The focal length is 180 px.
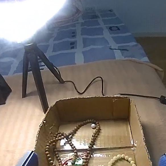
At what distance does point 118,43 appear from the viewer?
778mm

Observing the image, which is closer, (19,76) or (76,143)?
(76,143)

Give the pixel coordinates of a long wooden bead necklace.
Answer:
(92, 131)

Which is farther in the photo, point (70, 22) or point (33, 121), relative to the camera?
point (70, 22)

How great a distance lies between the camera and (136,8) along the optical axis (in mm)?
1542

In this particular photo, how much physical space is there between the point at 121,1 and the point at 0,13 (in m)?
1.418

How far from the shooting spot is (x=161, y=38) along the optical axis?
1633mm

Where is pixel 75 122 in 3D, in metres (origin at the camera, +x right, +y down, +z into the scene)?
(-0.018, 0.088, 0.387)

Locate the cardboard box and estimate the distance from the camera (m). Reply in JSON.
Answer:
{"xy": [141, 131], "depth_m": 0.275}

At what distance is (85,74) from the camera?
1.849 ft

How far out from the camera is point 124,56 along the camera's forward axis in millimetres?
662

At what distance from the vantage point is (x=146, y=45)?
1.509 meters

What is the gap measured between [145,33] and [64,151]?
1.650 meters

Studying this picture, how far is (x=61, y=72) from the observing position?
594 mm

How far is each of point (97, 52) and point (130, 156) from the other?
19.32 inches

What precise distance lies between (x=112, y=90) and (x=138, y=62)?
0.186 meters

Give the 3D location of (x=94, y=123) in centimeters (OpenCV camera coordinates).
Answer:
(2.4, 8.8, 37.6)

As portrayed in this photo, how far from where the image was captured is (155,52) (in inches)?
54.38

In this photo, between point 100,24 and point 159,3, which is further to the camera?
point 159,3
